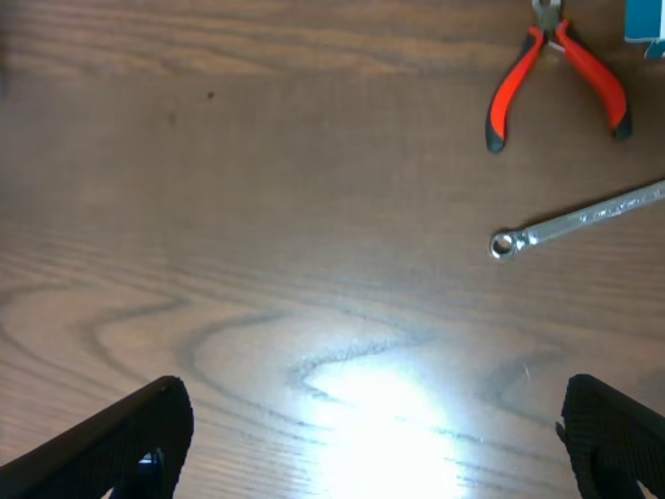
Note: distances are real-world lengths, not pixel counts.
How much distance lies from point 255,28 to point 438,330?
26.1cm

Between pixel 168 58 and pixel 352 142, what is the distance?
171mm

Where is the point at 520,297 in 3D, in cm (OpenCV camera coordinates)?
(12.3, 3.1, 28.4)

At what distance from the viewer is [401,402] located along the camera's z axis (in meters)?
0.31

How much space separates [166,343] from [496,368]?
0.835 ft

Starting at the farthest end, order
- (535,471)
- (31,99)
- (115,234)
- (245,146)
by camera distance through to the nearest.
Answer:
(31,99) > (115,234) > (245,146) > (535,471)

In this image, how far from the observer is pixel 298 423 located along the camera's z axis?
33.6 cm

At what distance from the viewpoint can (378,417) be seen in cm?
31.6

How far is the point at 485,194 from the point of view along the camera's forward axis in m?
0.29

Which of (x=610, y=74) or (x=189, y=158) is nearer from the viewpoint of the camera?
(x=610, y=74)

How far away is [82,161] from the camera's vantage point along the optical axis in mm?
398

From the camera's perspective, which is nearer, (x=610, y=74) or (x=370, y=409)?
(x=610, y=74)

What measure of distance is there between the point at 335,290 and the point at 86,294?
8.77 inches

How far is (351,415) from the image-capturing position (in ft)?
1.06

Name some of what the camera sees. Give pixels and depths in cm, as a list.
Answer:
- silver wrench [629,203]: 26.0 cm

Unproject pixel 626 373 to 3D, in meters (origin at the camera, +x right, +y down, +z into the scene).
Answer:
(0.183, 0.077, 0.264)

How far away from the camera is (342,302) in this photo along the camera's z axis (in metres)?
0.32

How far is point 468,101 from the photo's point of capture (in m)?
0.29
